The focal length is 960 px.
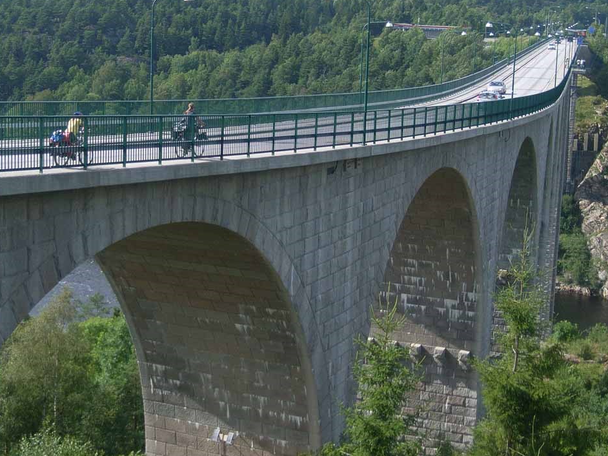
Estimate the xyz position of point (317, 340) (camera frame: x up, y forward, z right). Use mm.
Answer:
(-2575, 22023, 302)

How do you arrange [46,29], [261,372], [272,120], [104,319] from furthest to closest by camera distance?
[46,29], [104,319], [261,372], [272,120]

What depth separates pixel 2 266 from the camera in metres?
12.7

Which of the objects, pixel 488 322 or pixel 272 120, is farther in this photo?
pixel 488 322

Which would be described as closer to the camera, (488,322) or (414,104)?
(488,322)

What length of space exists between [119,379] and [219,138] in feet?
64.5

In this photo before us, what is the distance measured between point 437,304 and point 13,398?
16224mm

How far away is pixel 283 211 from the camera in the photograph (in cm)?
1965

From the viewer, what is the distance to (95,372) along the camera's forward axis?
130 feet

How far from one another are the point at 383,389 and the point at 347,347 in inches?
120

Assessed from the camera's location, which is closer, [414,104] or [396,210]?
[396,210]

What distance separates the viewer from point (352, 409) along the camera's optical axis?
22184mm

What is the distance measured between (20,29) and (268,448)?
53.2 metres

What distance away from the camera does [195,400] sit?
24.8 metres

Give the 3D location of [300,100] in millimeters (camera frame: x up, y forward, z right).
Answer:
(4439, 33549, -124)

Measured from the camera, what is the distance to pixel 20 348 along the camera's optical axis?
34.3m

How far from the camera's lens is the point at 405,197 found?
87.1 ft

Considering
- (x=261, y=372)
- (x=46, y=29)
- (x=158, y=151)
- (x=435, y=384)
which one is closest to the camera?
(x=158, y=151)

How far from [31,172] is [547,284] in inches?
1931

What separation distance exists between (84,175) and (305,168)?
7271 millimetres

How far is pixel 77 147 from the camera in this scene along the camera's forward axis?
561 inches

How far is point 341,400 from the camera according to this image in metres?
23.8

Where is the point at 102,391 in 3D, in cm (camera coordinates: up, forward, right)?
(-589, 3481, -728)
